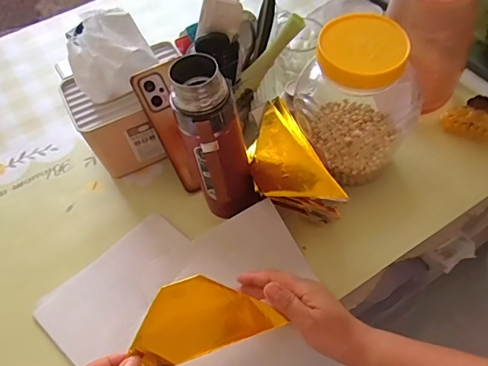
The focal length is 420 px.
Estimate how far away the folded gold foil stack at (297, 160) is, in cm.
53.0
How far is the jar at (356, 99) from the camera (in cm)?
51.2
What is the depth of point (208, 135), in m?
0.44
